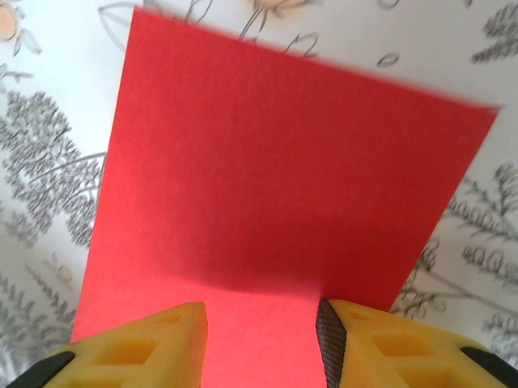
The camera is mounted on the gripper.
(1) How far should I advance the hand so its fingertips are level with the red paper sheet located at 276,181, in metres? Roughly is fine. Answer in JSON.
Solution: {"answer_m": 0.01}
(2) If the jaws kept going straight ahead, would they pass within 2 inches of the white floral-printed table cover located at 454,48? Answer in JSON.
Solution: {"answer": false}
